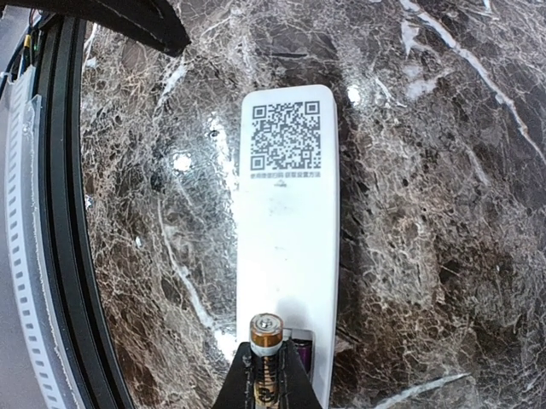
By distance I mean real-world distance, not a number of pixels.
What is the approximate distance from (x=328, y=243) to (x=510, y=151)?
0.090 metres

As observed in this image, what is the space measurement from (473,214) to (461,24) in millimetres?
92

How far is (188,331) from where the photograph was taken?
0.426 feet

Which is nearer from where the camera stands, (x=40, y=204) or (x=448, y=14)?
(x=448, y=14)

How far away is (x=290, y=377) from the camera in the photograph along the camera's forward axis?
69 millimetres

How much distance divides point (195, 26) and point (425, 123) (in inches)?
5.29

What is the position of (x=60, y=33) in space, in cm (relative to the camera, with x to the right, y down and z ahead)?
(-20.1, -16.9, 20.4)

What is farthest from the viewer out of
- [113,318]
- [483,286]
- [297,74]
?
[113,318]

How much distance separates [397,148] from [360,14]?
72mm

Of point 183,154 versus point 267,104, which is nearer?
point 267,104

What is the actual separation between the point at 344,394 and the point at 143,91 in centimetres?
18.8

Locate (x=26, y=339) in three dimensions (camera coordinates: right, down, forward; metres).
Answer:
(-0.208, 0.117, 0.177)

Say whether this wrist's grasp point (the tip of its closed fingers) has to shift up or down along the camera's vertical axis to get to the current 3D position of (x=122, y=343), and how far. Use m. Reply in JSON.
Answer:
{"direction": "down", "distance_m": 0.028}

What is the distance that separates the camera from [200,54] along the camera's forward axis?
0.466ft

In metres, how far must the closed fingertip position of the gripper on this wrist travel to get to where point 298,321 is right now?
0.016

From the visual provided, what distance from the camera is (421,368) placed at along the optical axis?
0.317ft

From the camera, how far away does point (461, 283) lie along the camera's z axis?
0.313ft

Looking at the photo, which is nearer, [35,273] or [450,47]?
[450,47]

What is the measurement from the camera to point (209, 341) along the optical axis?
4.97 inches

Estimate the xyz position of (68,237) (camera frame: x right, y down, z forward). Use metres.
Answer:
(-0.130, 0.021, 0.163)

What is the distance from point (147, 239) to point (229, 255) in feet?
0.155

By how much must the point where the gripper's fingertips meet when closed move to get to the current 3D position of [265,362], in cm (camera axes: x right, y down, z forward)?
(0.0, -0.2, -1.0)

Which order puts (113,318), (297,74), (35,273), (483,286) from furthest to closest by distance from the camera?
(35,273)
(113,318)
(297,74)
(483,286)

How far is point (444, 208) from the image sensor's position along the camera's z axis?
101mm

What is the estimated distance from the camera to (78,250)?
6.28 inches

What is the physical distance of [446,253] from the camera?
0.099 meters

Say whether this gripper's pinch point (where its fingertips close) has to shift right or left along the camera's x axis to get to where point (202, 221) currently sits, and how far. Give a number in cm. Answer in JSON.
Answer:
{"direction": "left", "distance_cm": 2.9}
